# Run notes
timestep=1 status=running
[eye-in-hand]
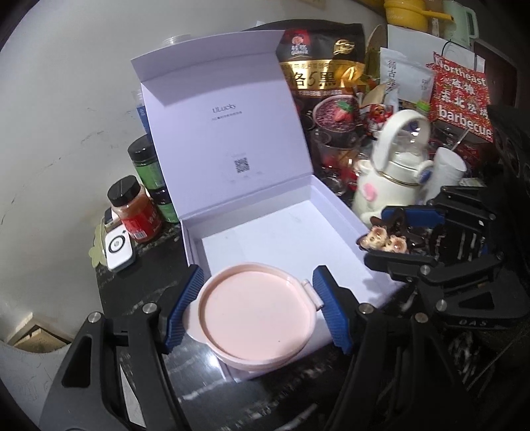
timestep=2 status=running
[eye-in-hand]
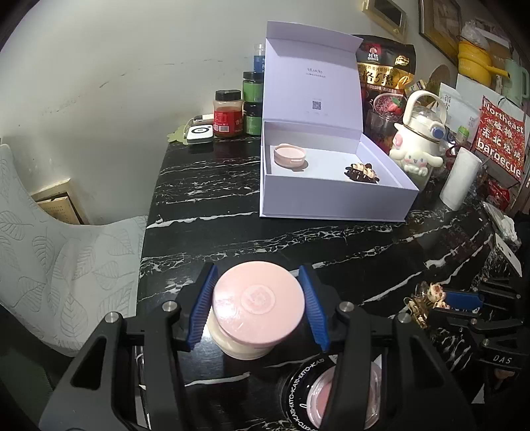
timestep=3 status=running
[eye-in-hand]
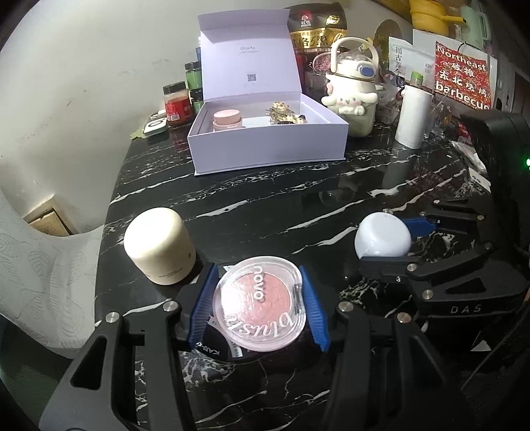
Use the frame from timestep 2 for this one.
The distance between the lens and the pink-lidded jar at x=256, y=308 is nine centimetres.
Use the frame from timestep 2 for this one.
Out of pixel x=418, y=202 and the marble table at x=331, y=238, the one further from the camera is pixel x=418, y=202.
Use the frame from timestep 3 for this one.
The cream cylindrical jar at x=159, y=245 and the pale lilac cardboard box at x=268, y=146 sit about nineteen centimetres from each other.
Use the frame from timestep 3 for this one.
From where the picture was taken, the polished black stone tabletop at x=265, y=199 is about twenty-three centimetres away.
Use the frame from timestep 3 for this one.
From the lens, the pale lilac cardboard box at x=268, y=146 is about twenty-six centimetres away.
